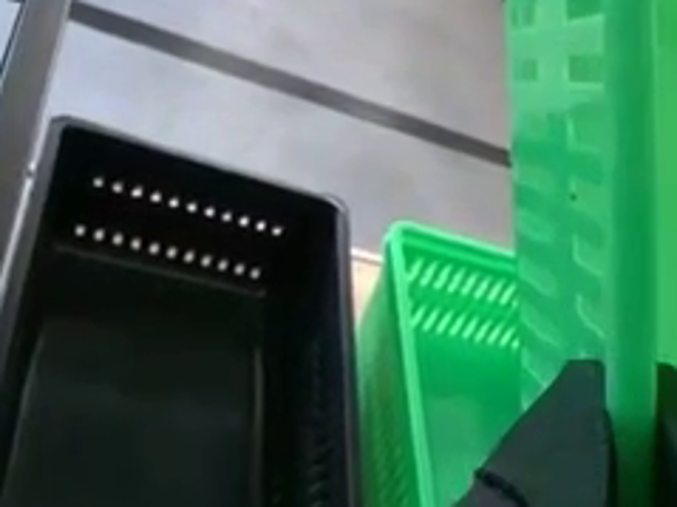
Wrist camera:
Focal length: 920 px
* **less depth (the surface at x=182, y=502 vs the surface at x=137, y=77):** the surface at x=182, y=502
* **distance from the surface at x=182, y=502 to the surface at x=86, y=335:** 8cm
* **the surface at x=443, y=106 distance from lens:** 233cm
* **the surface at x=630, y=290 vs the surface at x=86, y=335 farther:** the surface at x=86, y=335
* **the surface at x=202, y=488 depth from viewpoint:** 37cm
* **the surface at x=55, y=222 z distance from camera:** 40cm
